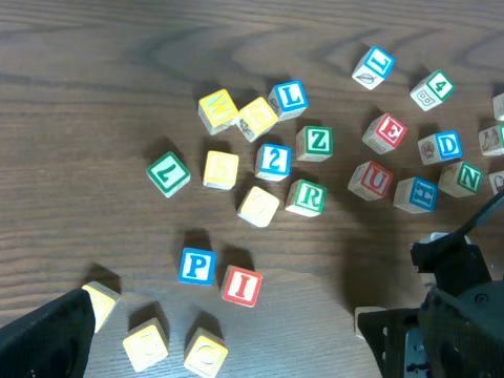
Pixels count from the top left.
If this photo were flipped vertically, which side of the cube near <373, 68> would the yellow block near <219, 179> appear on, left or right? Answer in JSON.
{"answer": "left"}
If the blue block near <198, 258> had been mistakenly moved to exactly where the cube near <373, 68> is, which way would it need to go back in the image, right or left? Answer in JSON.
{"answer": "left"}
If y grows downward from the top of the photo, does the yellow block near <219, 179> have a smaller y than the blue block near <198, 258>? Answer in JSON.
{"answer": "yes"}
